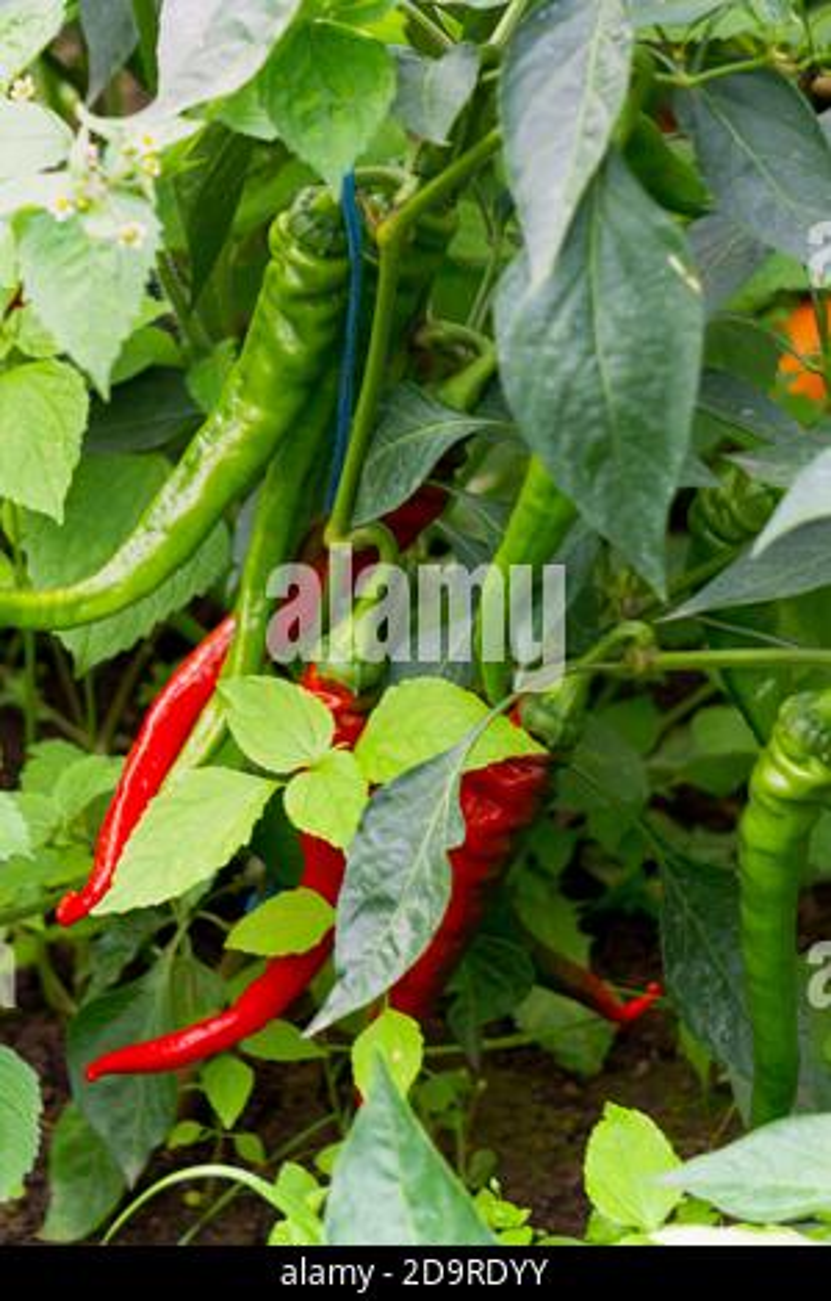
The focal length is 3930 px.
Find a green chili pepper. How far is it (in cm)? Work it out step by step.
Position in the image: (716, 538)
Edge pixels: (721, 466), (763, 743)
Size in pixels = sqrt((763 - 721)**2 + (743 - 466)**2) = 280 px
Actual size ~ 9.7 cm
Depth = focal length * actual size / size in pixels = 3930 * 9.7 / 280 = 136.1 cm
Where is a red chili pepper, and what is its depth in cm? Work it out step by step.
Position in the image: (275, 972)
Edge pixels: (178, 1069), (364, 718)
Size in pixels = sqrt((364 - 178)**2 + (1069 - 718)**2) = 397 px
Actual size ~ 14.3 cm
Depth = focal length * actual size / size in pixels = 3930 * 14.3 / 397 = 141.6 cm
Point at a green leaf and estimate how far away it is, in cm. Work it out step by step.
Position in the image: (608, 366)
Edge pixels: (608, 161), (657, 588)
Size in pixels = sqrt((657 - 608)**2 + (588 - 161)**2) = 430 px
Actual size ~ 12.3 cm
Depth = focal length * actual size / size in pixels = 3930 * 12.3 / 430 = 112.4 cm
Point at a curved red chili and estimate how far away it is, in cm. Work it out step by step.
Position in the image: (150, 765)
Edge pixels: (67, 925), (228, 618)
Size in pixels = sqrt((228 - 67)**2 + (925 - 618)**2) = 347 px
Actual size ~ 12.4 cm
Depth = focal length * actual size / size in pixels = 3930 * 12.4 / 347 = 140.4 cm
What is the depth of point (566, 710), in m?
1.315
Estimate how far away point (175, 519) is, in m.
1.366
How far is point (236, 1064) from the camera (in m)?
1.479
